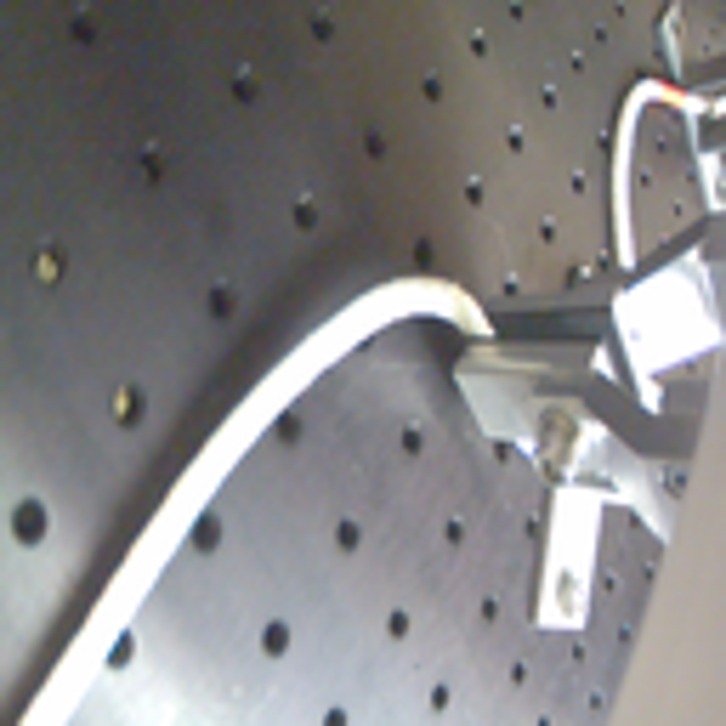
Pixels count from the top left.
**Question:** Distance of the point at <76, 394> from camera < 0.2m? Write 1 for yes and 0 for no.
**Answer:** 1

**Question:** Depth of the point at <694, 121> from the viewer? Tell me briefly.
**Answer:** 0.263m, roughly.

**Question:** farther from camera: the point at <416, 467> or the point at <297, 501>? Answer in a sentence.
**Answer:** The farther one is the point at <416, 467>.

**Question:** Has the point at <405, 365> got more than 0.071m of space between it and the camera? Write 1 for yes and 0 for no.
**Answer:** 1

**Question:** What is the distance between the point at <405, 144> and the point at <405, 365>, measured point to point? Tell me briefly.
**Answer:** Straight line: 0.042m.

